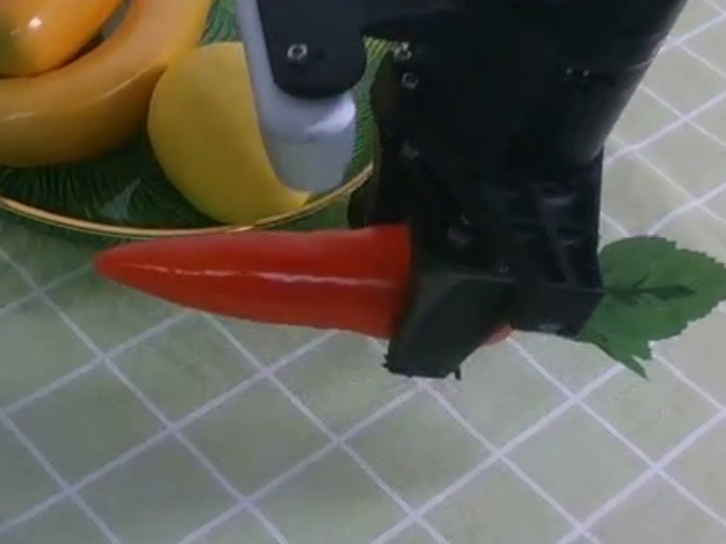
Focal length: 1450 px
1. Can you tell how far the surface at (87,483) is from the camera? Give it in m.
Around 0.505 meters
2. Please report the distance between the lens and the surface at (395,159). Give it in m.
Around 0.442 meters
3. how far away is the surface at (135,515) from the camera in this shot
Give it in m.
Around 0.502 meters
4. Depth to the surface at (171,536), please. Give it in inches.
Around 19.7 inches
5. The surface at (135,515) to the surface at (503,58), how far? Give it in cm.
Around 20.7 centimeters
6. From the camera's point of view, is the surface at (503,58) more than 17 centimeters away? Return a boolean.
True
